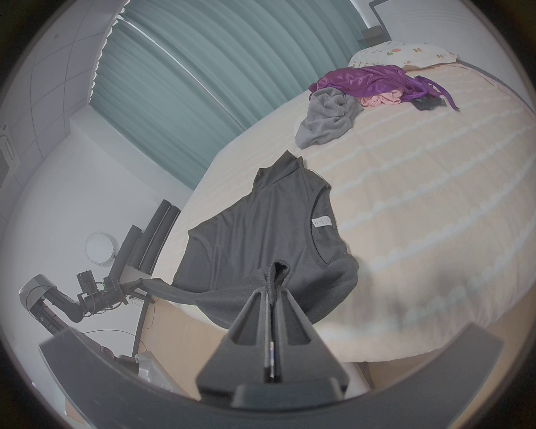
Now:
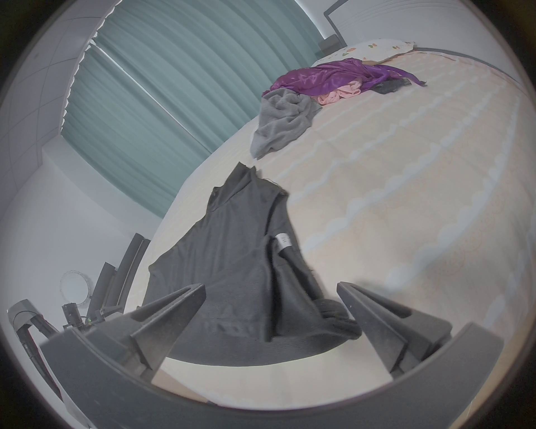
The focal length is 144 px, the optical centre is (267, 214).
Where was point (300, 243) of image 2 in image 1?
[337, 224]
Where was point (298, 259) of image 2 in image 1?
[336, 235]
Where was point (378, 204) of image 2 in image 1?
[393, 208]
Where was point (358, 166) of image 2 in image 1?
[386, 176]
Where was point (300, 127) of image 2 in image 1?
[344, 128]
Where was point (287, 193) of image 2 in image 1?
[330, 187]
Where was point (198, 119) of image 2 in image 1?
[233, 94]
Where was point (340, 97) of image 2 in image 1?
[381, 102]
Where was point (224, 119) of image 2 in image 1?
[259, 96]
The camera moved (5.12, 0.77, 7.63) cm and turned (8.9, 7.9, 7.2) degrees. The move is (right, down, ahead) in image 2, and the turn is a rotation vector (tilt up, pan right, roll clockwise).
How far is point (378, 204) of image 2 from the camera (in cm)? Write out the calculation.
Same point in image 1: (393, 208)
Lens distortion: too large to triangulate
Estimated depth ≈ 12.4 cm
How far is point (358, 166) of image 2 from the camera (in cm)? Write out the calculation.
Same point in image 1: (386, 176)
Lens distortion: too large to triangulate
Estimated depth ≈ 16.4 cm
